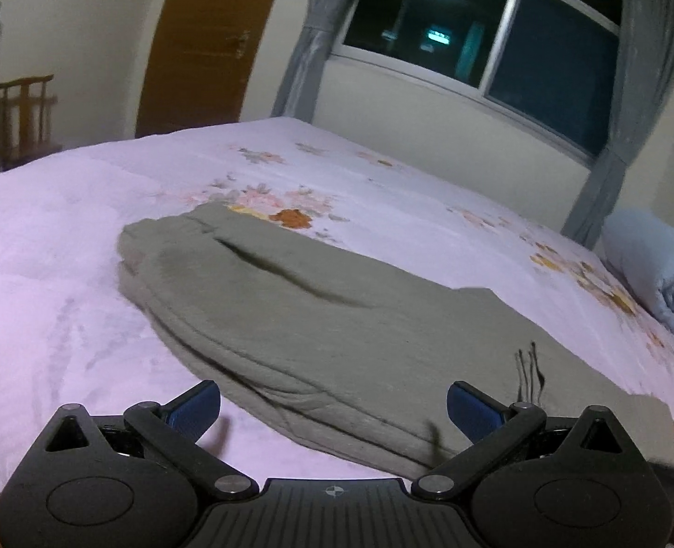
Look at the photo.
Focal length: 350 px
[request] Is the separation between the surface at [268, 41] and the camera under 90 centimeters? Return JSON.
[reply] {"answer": false}
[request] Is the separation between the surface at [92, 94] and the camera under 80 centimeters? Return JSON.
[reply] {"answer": false}
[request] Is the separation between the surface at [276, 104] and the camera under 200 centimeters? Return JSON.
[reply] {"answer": true}
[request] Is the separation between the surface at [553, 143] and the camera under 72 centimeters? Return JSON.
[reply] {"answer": false}
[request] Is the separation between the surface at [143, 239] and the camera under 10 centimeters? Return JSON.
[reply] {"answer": false}
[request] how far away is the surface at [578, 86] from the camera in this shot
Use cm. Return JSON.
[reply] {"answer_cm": 137.6}
